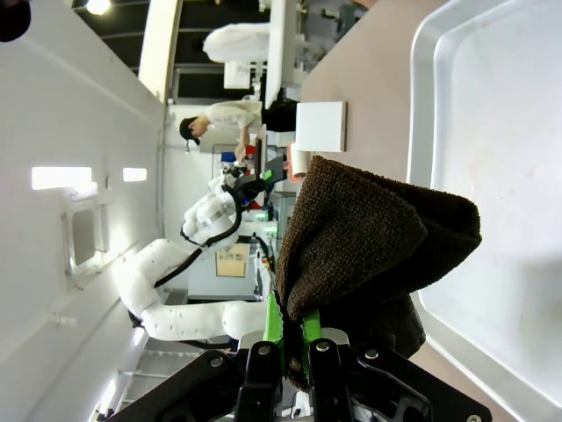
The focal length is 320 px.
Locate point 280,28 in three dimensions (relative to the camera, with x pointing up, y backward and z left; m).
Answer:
(1.153, -1.736, 0.005)

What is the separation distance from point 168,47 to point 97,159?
3.031 m

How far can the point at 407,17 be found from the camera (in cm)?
37.4

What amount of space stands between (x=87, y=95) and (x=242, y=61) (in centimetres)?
190.7

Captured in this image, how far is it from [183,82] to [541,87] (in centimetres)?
621.1

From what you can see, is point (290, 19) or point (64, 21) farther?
point (64, 21)

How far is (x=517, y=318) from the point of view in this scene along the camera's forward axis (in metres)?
0.207

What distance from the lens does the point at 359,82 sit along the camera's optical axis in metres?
0.564

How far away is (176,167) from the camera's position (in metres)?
5.567

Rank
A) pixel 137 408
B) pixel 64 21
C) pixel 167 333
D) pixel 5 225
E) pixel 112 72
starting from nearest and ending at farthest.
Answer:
pixel 137 408
pixel 167 333
pixel 5 225
pixel 64 21
pixel 112 72

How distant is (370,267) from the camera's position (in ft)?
0.370

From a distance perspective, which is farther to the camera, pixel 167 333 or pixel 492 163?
pixel 167 333

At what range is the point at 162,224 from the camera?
220.05 inches

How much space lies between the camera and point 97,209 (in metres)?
3.107

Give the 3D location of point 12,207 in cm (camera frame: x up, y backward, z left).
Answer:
(6.4, -166.9, 186.9)

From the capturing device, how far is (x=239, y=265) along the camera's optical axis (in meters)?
3.350

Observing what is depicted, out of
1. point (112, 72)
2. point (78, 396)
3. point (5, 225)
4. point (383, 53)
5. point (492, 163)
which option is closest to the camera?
point (492, 163)

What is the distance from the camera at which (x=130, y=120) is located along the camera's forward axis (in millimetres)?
3908

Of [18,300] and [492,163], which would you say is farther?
[18,300]

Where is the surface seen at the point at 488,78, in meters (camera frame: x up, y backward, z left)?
(0.132, -0.241, -0.198)

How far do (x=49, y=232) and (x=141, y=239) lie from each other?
2.420 meters

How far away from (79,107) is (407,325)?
10.881 ft

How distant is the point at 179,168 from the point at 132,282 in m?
5.010
